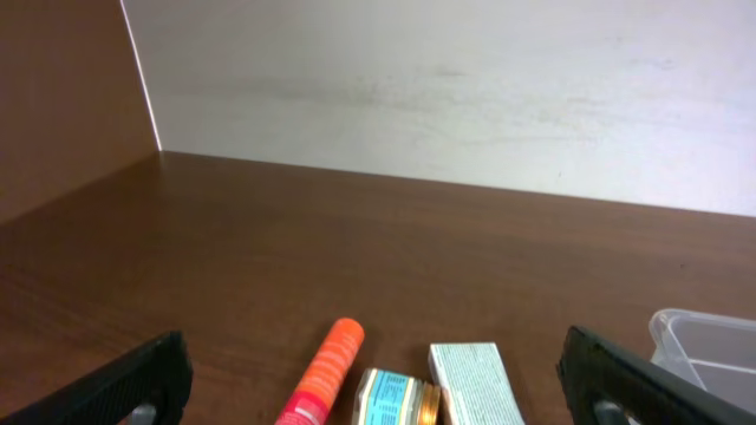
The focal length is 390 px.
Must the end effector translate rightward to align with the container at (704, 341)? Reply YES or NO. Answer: YES
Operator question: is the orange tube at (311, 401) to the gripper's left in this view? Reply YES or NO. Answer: YES
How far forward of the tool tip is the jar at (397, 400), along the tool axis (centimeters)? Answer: 9.2
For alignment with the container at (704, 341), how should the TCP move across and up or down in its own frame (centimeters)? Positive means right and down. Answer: [23.7, 13.3]
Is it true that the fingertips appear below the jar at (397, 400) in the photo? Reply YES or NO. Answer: NO
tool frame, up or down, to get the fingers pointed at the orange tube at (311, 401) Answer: down
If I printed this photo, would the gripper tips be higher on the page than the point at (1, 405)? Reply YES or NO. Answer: YES
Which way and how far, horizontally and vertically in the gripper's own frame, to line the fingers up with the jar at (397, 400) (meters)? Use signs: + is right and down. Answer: [0.012, 0.137]
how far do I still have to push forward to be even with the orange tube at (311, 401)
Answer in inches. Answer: 3.7
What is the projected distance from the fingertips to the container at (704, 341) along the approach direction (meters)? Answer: 0.137
